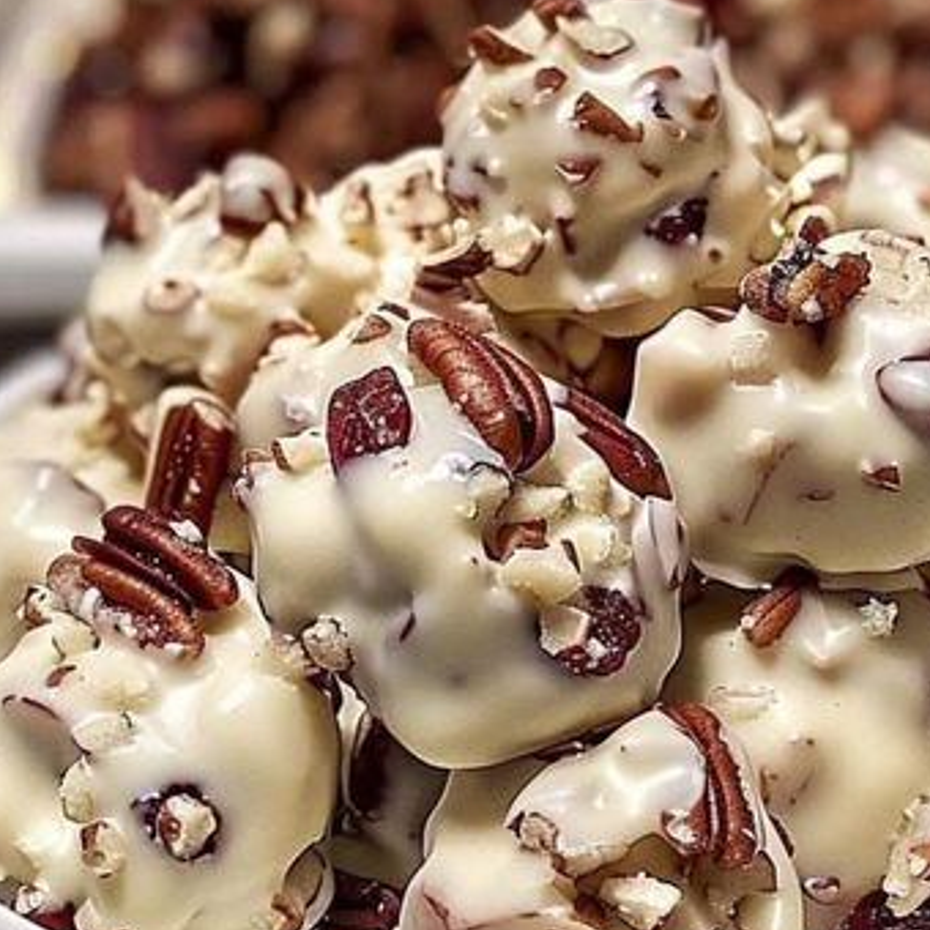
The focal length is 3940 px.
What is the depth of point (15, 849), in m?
0.36
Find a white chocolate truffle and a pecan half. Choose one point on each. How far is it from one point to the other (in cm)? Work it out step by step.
White chocolate truffle: at (466, 542), depth ≈ 34.4 cm
Pecan half: at (718, 797), depth ≈ 34.3 cm
Gap in the image plane ≈ 3.1 cm
Depth gap = 34.4 - 34.3 = 0.1 cm
Distance = √(gap in the image plane² + depth gap²) = √(3.1² + 0.1²) = 3.1 cm
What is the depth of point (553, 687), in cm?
34.5
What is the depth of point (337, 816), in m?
0.37
